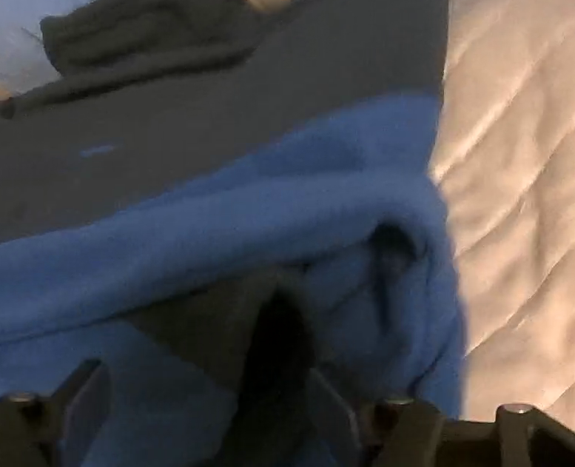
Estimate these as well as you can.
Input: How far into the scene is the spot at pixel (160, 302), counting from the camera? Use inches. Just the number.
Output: 9.6
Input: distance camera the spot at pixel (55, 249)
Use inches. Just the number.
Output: 10.8
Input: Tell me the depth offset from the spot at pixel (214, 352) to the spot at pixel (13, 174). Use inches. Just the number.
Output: 7.3
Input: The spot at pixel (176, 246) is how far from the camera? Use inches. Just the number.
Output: 9.3
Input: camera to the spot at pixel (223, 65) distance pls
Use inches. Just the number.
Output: 15.0
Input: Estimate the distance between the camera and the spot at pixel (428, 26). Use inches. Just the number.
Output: 11.1
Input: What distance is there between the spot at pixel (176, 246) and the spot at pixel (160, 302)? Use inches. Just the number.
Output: 1.1
